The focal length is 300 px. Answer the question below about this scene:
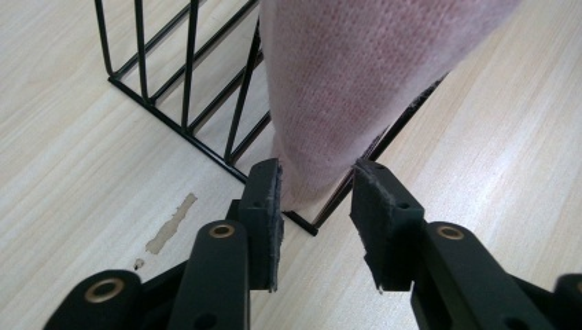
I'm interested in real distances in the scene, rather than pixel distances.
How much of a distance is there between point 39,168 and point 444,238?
21.5 cm

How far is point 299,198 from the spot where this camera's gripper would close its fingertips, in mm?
14

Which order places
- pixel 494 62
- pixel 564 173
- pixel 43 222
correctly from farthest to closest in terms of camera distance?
pixel 494 62 → pixel 564 173 → pixel 43 222

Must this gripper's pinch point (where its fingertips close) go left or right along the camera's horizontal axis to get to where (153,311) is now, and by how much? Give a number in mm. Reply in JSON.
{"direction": "left", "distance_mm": 39}

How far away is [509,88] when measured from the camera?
20.4 centimetres

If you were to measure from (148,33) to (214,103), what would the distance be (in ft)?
0.246

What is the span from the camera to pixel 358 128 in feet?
0.265

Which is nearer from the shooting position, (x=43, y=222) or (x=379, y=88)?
(x=379, y=88)

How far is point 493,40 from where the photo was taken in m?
0.215

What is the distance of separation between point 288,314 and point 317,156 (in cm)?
10.6

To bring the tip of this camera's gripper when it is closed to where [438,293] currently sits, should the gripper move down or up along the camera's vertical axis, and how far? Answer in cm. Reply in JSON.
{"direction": "down", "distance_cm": 2.1}

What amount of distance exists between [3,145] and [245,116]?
0.483 feet

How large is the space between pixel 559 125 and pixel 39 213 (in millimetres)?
328

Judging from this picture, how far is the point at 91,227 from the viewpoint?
0.167 meters

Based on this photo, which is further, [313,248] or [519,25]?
[519,25]

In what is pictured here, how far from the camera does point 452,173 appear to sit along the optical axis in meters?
0.185

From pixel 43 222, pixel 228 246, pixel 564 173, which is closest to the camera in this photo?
pixel 228 246

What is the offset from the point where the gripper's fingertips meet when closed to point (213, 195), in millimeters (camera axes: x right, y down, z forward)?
(-55, 11, 61)

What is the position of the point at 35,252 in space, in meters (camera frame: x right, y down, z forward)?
(-0.141, 0.048, 0.163)

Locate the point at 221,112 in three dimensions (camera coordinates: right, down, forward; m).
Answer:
(-0.044, -0.034, 0.190)

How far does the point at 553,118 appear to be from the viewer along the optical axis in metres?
0.199

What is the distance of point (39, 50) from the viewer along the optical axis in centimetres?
20.0

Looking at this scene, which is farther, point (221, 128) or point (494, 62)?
point (494, 62)

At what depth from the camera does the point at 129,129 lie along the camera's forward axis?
0.605 feet

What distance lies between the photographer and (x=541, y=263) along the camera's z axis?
0.565 ft

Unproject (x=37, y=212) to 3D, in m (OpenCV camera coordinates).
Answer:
(-0.145, 0.027, 0.169)

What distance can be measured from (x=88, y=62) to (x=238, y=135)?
0.115m
